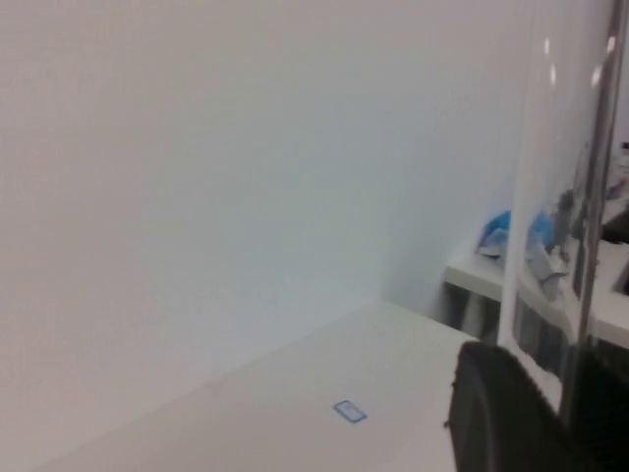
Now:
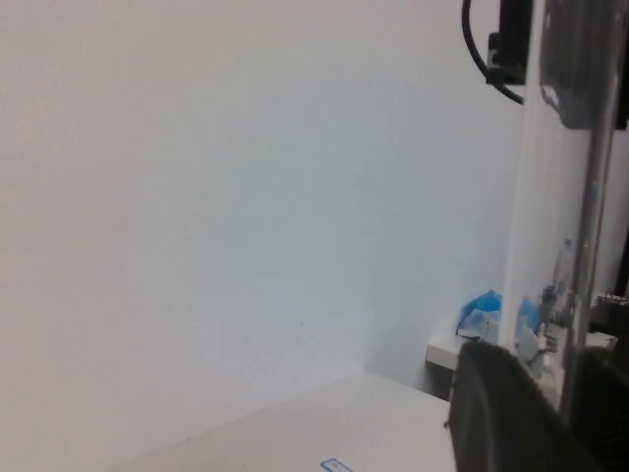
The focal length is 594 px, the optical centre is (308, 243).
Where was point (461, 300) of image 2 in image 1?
[482, 218]
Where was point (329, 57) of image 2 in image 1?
out of view
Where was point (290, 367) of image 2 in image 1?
[306, 306]
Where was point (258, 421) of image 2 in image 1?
[275, 361]
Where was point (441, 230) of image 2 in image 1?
[466, 151]
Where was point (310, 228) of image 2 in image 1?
[325, 169]
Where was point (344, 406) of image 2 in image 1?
[360, 341]
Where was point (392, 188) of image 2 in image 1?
[414, 114]
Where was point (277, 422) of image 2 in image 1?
[294, 361]
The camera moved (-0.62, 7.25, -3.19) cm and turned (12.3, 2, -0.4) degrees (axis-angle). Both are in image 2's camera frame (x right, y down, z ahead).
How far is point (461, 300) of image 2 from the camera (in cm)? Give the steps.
Same point in image 1: (482, 218)
Lens distortion: small
Corrected for the turn = (482, 218) rotated by (-12.3, -2, 0.4) degrees = (462, 347)
Shift in y = 347 - 300 = 47 px
Pixels from centre = 347 - 243 = 104 px
Depth = (focal length * move down - pixels from centre * move ahead) / shift = (594 * 7.25 - 104 * (-3.19)) / 47 = (4306.5 - (-331.76)) / 47 = 4638.26 / 47 = 98.7 cm
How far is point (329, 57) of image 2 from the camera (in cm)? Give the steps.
Same point in image 1: out of view, so can't triangulate
Depth by eye ≈ 62.9 cm
